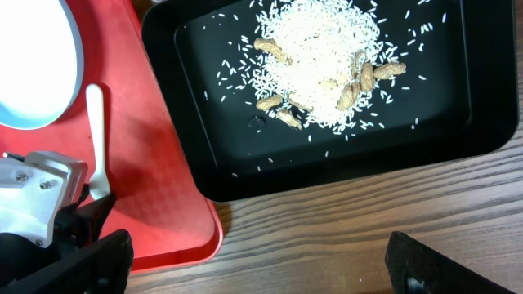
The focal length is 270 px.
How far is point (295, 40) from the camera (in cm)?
23.7
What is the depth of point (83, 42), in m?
0.281
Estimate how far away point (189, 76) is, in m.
0.269
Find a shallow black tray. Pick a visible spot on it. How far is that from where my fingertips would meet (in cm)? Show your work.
Where the fingertips would meet: at (258, 243), depth ≈ 9.5 cm
Shallow black tray: at (458, 122), depth ≈ 23.5 cm
Ahead = object depth - fingertip depth = 23.5 - 9.5 = 14.0 cm
Right of the fingertips ≈ 17.9 cm
Down from the fingertips ≈ -5.6 cm
Distance = √(ahead² + right² + down²) = √(14.0² + 17.9² + (-5.6)²) = 23.4 cm
